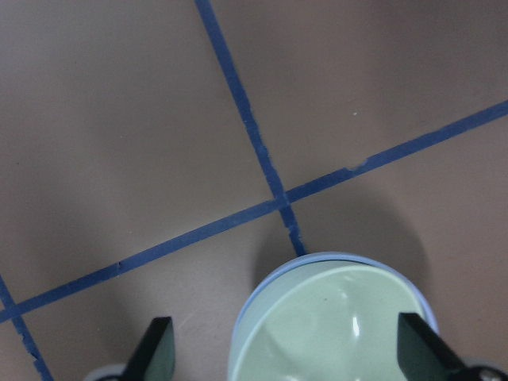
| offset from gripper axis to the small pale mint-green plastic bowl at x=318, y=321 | Right by 3.5 cm, down by 5.2 cm. |
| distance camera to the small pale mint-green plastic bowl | 27.5 cm. |
